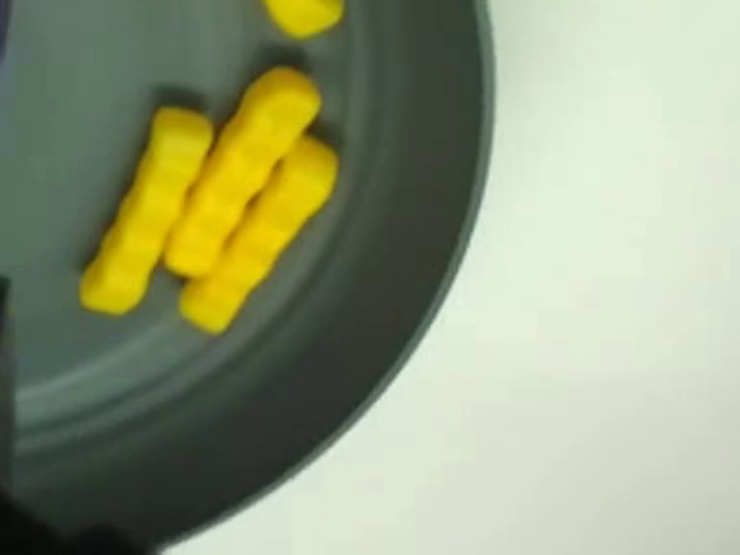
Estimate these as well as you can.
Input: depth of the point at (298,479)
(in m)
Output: 0.387
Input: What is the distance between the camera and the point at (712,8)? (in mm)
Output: 323
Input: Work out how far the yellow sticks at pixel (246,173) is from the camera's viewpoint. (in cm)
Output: 30.9
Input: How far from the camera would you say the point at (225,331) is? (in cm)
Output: 34.3
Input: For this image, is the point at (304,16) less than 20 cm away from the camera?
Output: No.
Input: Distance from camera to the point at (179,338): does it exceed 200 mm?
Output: Yes.
